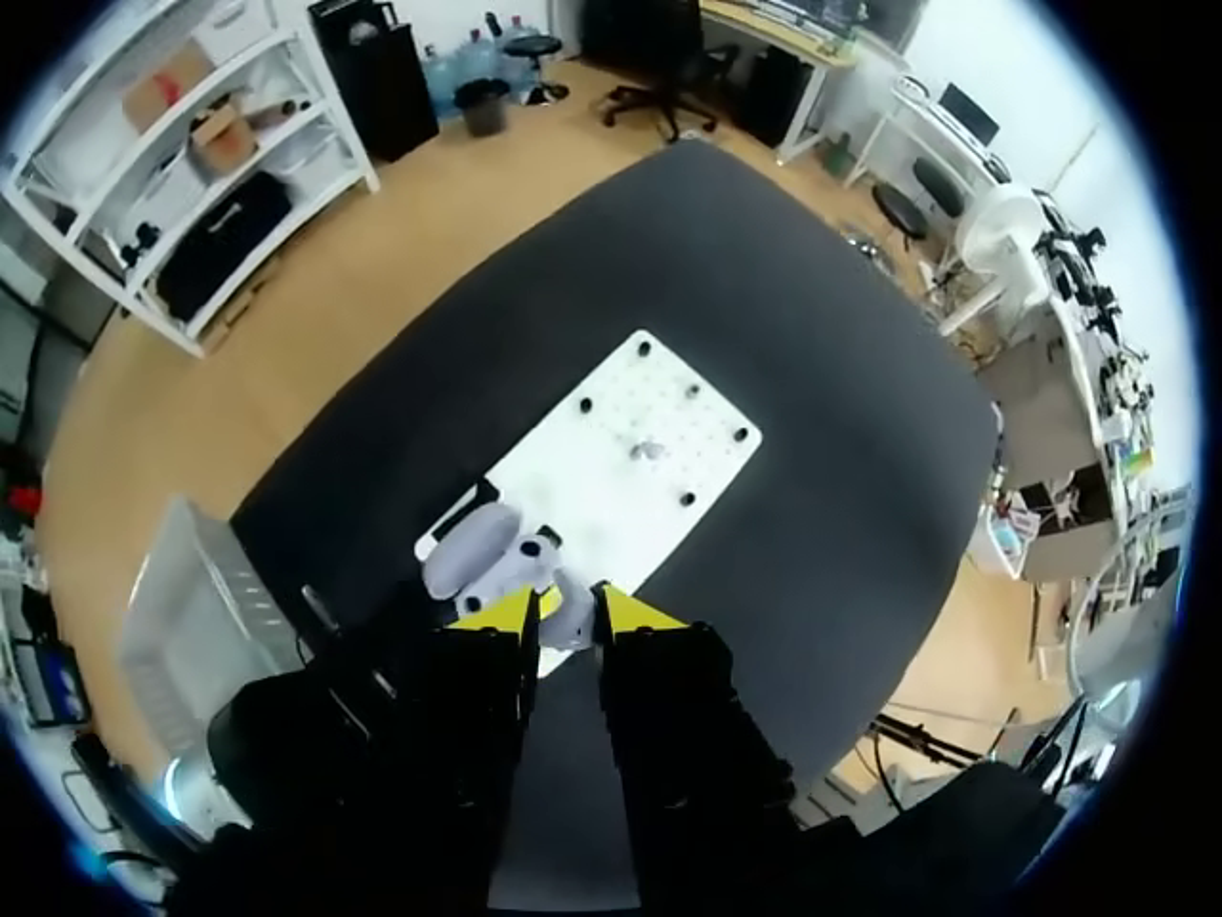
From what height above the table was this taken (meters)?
It's 0.343 m up.

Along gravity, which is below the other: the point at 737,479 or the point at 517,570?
It's the point at 737,479.

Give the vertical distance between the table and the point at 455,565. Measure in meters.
It's 0.189 m up.

